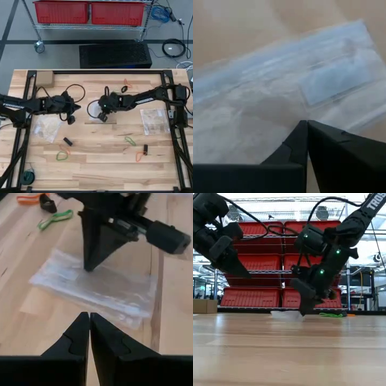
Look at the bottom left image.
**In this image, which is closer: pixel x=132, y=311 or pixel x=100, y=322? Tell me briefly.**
Should be pixel x=100, y=322.

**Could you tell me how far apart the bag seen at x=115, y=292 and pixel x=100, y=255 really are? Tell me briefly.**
Estimated: 5.4 cm.

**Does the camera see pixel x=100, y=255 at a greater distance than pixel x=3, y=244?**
no

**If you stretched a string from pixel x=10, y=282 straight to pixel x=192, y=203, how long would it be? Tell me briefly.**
Roughly 38.4 cm in a straight line.

